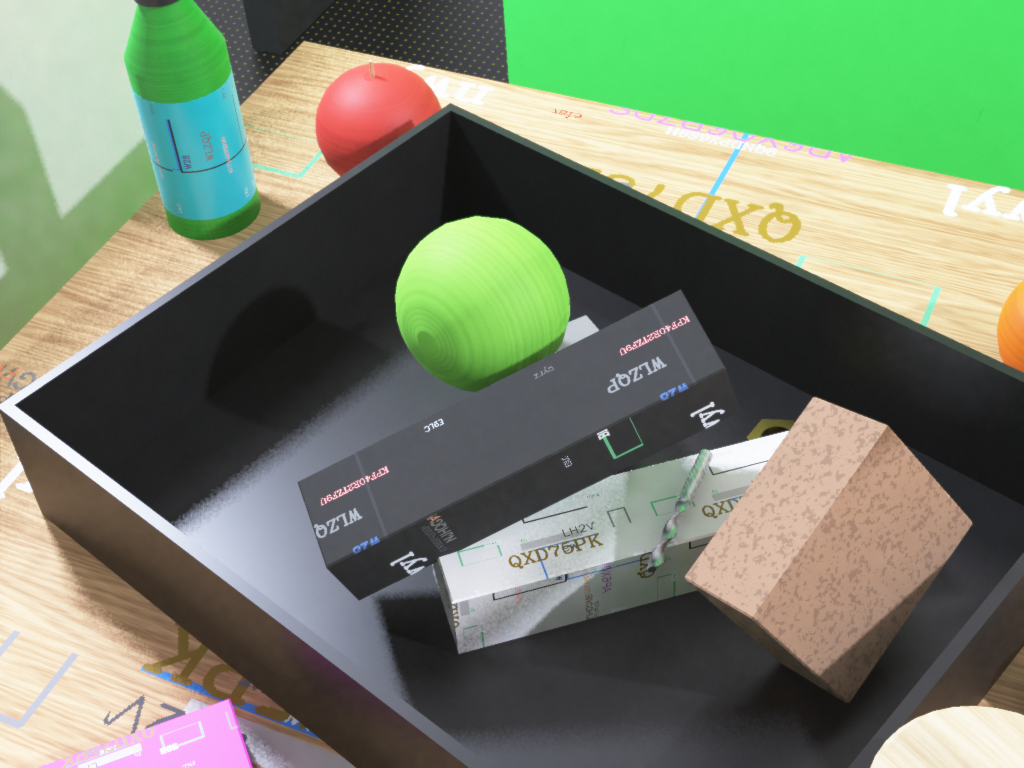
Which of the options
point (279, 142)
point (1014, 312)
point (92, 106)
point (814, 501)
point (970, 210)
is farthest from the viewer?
point (92, 106)

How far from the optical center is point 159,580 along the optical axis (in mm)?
676

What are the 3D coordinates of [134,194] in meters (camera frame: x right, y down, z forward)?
(-0.278, -0.140, 1.131)

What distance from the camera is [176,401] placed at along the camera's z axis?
0.777m

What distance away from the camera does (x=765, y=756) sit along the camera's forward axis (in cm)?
62.6

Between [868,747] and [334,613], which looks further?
[334,613]

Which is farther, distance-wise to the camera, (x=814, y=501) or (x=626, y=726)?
(x=626, y=726)

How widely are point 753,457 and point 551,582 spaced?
4.42 inches

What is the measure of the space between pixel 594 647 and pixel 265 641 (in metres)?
0.144

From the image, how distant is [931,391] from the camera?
710 millimetres

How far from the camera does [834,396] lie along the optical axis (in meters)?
0.759

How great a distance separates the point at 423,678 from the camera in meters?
0.663

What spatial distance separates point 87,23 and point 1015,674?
0.727 metres

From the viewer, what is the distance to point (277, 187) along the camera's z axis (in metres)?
0.926

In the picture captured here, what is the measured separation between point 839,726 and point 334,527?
22.5 centimetres

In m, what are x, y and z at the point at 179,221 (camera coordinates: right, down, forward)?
(-0.192, -0.094, 0.889)

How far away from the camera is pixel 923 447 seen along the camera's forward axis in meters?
0.736
